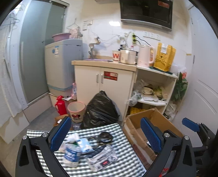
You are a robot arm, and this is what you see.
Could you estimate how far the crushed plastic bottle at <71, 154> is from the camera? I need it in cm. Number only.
22.3
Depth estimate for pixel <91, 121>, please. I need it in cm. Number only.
88.7
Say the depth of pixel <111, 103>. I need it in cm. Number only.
84.9
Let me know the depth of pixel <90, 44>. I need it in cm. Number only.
102.3
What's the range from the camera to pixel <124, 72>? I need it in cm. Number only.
78.2
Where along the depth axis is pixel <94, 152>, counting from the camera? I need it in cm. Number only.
29.0
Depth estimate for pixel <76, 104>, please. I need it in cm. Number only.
112.5
